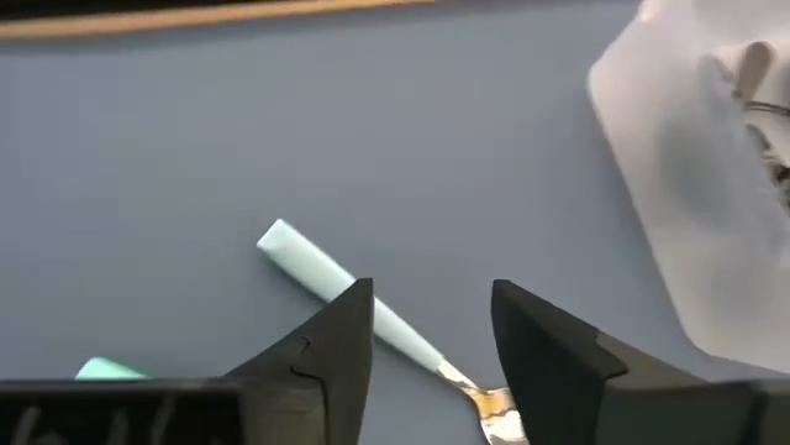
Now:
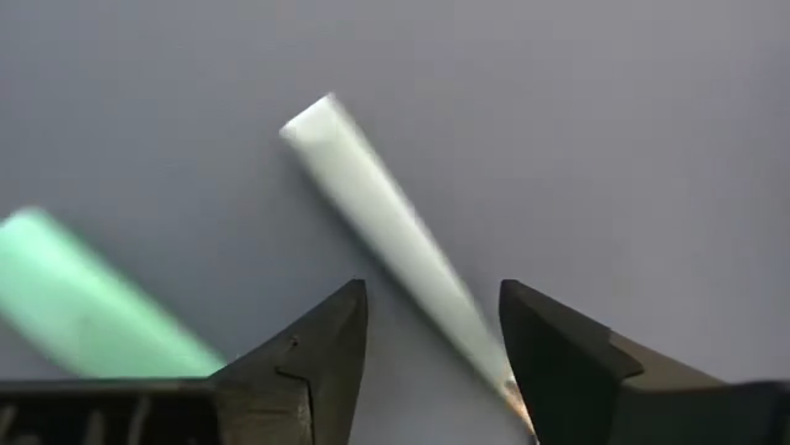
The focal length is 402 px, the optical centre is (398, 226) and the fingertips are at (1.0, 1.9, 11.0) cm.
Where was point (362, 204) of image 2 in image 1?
[323, 282]
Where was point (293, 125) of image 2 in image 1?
[265, 238]
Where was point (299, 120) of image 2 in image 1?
[268, 234]
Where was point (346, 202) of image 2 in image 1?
[311, 282]
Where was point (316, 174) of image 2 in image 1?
[286, 267]
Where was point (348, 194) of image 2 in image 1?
[311, 276]
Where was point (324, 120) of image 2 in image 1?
[284, 232]
